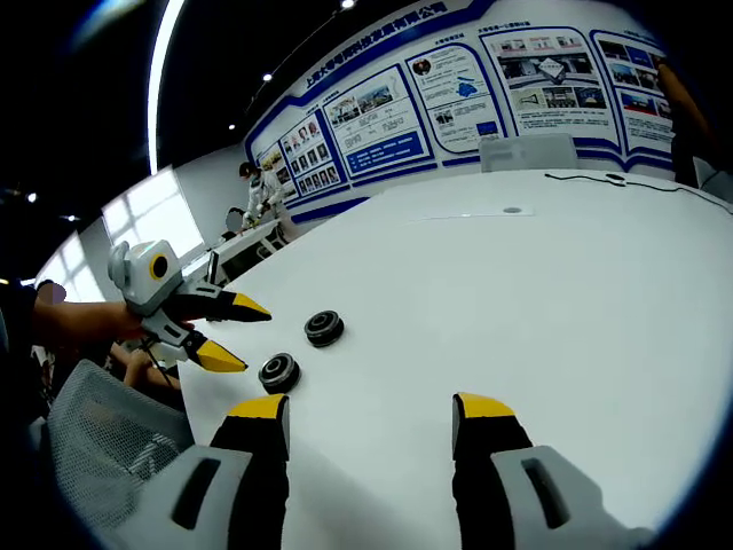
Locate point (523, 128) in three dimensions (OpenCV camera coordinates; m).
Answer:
(1.225, -1.241, 1.355)

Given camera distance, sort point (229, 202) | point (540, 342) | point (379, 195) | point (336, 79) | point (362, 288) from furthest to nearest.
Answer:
point (229, 202), point (336, 79), point (379, 195), point (362, 288), point (540, 342)

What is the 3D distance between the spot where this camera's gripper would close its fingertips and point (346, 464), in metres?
0.061

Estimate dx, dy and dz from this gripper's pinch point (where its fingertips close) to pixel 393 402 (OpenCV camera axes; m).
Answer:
(0.013, 0.026, 0.038)

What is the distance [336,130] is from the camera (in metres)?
2.403

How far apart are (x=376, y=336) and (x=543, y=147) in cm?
102.8

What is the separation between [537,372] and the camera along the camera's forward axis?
0.442ft

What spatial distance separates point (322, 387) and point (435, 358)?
10.2cm

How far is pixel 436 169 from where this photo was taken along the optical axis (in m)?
2.083

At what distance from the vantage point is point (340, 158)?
2638 millimetres

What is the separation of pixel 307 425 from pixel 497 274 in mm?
251

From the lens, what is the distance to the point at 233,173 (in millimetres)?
3485

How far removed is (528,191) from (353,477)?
667mm

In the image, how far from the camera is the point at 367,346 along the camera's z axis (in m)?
0.230

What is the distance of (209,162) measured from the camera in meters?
3.116

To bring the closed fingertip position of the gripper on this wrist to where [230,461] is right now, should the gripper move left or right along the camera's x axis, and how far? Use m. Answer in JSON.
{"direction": "left", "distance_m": 0.039}

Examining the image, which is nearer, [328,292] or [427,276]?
[427,276]

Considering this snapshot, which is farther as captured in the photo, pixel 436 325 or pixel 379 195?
pixel 379 195

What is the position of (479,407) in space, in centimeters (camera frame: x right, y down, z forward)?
(4.4, 5.0, 8.2)

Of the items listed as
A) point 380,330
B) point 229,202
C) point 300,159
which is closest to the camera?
point 380,330

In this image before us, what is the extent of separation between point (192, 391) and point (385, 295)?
0.299 metres

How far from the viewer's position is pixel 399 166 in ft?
7.546

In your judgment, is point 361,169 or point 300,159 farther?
point 300,159

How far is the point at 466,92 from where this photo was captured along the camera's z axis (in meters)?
1.433

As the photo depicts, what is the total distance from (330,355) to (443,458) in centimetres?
15.3

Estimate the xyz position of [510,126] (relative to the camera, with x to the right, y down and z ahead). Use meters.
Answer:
(1.129, -1.274, 1.417)

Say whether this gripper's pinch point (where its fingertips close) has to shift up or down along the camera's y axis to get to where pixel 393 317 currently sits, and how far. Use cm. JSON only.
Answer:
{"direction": "up", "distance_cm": 2.5}
